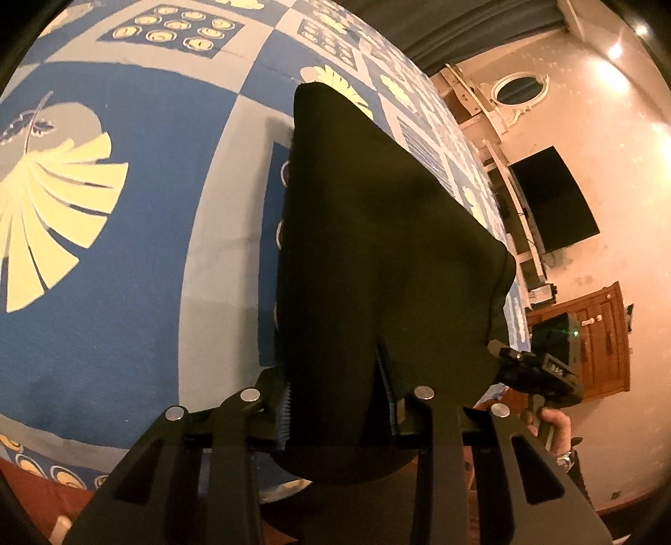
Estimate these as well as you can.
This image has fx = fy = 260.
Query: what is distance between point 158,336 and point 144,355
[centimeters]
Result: 1.1 centimeters
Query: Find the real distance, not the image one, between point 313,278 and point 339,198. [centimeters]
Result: 4.3 centimeters
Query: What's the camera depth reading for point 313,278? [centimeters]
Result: 10.8 centimeters
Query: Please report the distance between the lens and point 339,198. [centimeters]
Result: 12.2 centimeters
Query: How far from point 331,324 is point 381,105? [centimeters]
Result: 40.5 centimeters
